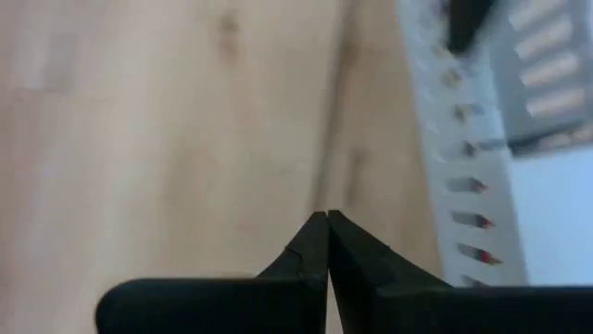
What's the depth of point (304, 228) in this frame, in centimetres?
8.7
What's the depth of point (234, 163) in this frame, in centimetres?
13.6
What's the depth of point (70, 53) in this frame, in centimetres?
13.0
